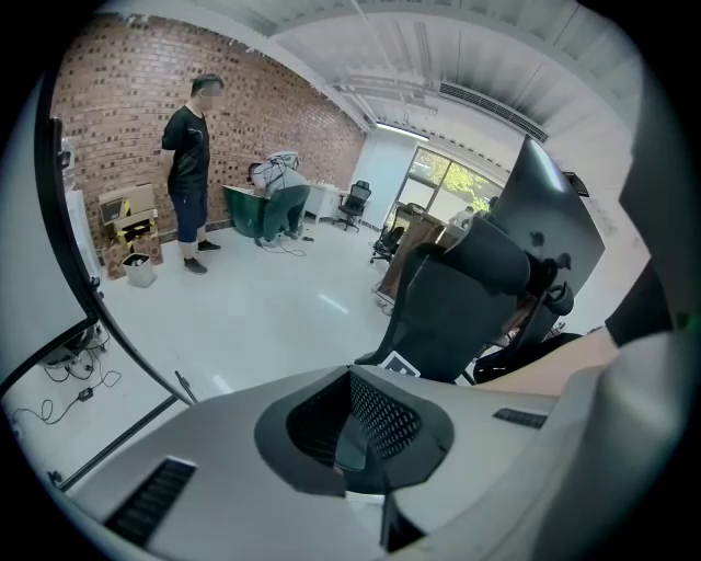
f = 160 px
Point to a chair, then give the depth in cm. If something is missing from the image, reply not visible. x=471, y=290, 43.1cm
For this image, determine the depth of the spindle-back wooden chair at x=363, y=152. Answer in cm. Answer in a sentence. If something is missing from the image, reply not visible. not visible
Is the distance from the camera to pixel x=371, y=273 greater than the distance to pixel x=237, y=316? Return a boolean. true
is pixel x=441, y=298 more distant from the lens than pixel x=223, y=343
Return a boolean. false
